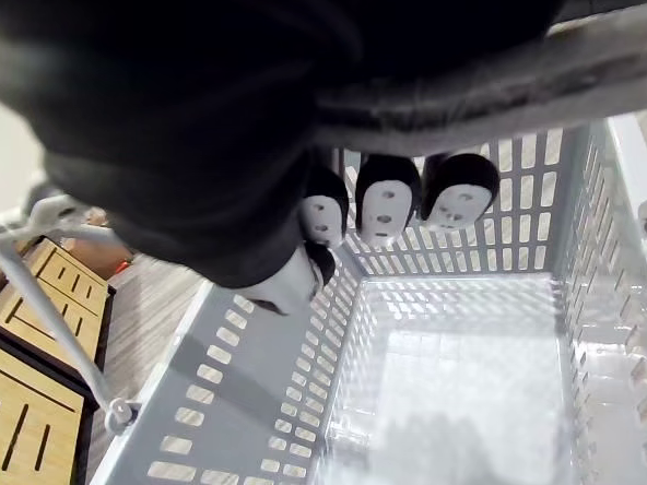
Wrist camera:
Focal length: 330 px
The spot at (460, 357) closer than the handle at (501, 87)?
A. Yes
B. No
B
